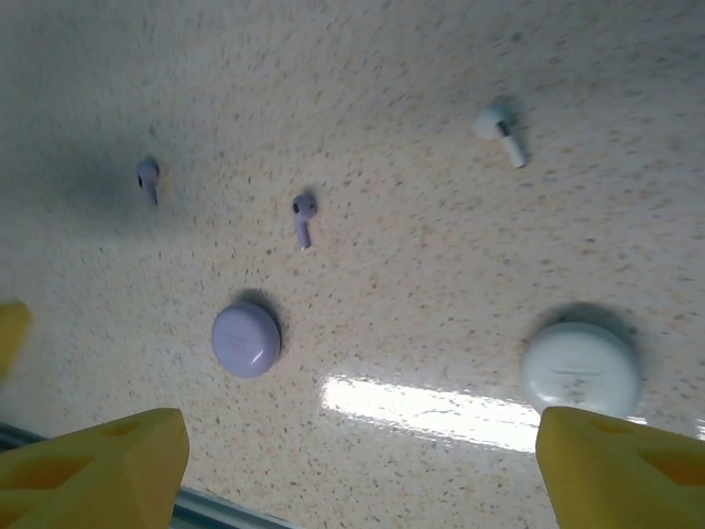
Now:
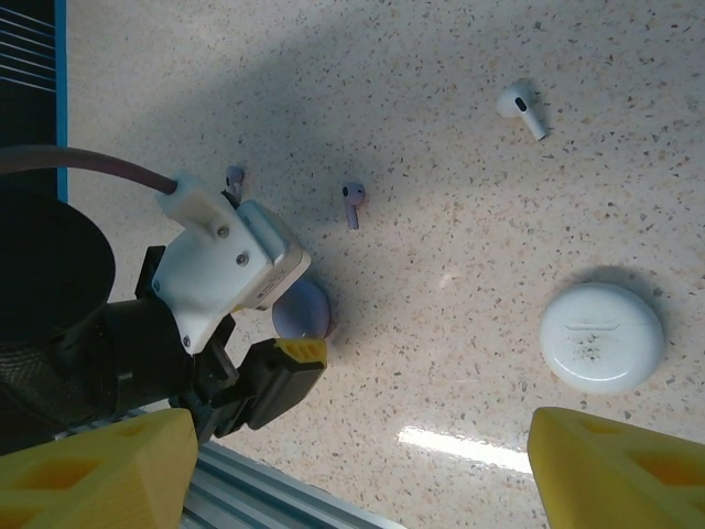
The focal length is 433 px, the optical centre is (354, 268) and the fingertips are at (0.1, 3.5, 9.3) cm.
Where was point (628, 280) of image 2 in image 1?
[605, 318]
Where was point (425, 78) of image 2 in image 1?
[386, 81]
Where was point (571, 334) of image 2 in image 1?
[556, 377]
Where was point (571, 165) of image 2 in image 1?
[550, 196]
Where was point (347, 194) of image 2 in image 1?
[298, 210]
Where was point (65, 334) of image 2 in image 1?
out of view
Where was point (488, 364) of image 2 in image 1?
[460, 394]
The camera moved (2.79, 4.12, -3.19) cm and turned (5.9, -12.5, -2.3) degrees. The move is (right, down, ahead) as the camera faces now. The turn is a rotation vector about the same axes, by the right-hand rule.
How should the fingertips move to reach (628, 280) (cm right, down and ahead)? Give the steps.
Same point in image 1: (605, 318)
Lens distortion: small
With the camera's turn undone = (605, 318) rotated by (-5.9, 12.5, 2.3) degrees = (756, 391)
Parallax in x = 756 - 628 = 128 px
Pixels from centre = 756 - 354 = 402 px
Depth = (focal length × move right - pixels from centre × move ahead) / parallax = (433 × 2.79 - 402 × (-3.19)) / 128 = (1208.07 - (-1282.38)) / 128 = 2490.45 / 128 = 19.5 cm
Right of the camera ≈ 12.5 cm
Down from the camera ≈ 0.5 cm
From the fingertips = (right, down, depth) - fingertips = (12.5, 0.5, 19.5) - (0.1, 3.5, 9.3) = (12.4, -3.0, 10.2) cm
Between the fingers? no
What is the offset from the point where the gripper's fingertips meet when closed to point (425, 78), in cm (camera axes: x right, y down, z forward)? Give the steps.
Same point in image 1: (386, 81)
Lens distortion: small
With the camera's turn undone = (386, 81) rotated by (-5.9, 12.5, 2.3) degrees = (488, 129)
Parallax in x = 488 - 425 = 63 px
Pixels from centre = 488 - 354 = 134 px
Depth = (focal length × move right - pixels from centre × move ahead) / parallax = (433 × 2.79 - 134 × (-3.19)) / 63 = (1208.07 - (-427.46)) / 63 = 1635.53 / 63 = 26.0 cm
Right of the camera = (x - centre x) × depth / focal length = (425 - 354) × 26.0 / 433 = 4.3 cm
Down from the camera = (y - centre y) × depth / focal length = (78 - 268) × 26.0 / 433 = -11.4 cm
From the fingertips = (right, down, depth) - fingertips = (4.3, -11.4, 26.0) - (0.1, 3.5, 9.3) = (4.2, -14.9, 16.7) cm
Between the fingers? no
